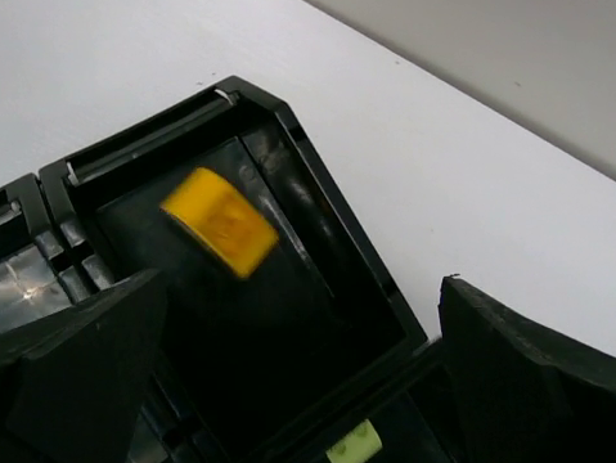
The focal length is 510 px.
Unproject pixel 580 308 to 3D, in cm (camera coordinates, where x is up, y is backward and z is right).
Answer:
(-5.7, -37.0, 20.4)

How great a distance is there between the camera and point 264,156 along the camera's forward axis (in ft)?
0.994

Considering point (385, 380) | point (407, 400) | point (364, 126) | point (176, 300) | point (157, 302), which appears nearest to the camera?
point (157, 302)

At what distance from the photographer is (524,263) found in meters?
0.363

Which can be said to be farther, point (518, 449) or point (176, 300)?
point (176, 300)

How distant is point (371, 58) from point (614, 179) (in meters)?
0.221

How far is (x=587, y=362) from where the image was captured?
8.1 cm

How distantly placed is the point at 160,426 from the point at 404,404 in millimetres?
167

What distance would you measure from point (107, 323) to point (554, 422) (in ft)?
0.292

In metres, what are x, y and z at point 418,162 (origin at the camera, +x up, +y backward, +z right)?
(0.048, -0.353, 0.078)

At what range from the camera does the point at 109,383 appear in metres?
0.113

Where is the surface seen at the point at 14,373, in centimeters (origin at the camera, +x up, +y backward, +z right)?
(-2.2, -7.9, -4.6)

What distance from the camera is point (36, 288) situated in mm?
281

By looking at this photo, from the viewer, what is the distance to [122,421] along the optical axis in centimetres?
12.1

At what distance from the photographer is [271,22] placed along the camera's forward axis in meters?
0.340

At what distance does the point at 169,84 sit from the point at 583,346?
28.8 centimetres

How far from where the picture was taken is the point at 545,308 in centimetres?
36.3

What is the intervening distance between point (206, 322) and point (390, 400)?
0.388ft

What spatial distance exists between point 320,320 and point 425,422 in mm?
96

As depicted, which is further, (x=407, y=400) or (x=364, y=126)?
(x=364, y=126)

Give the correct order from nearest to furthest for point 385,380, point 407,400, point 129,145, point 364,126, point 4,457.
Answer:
point 4,457 < point 385,380 < point 129,145 < point 407,400 < point 364,126

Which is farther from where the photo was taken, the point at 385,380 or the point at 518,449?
the point at 385,380

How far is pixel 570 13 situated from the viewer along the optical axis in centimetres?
26.4
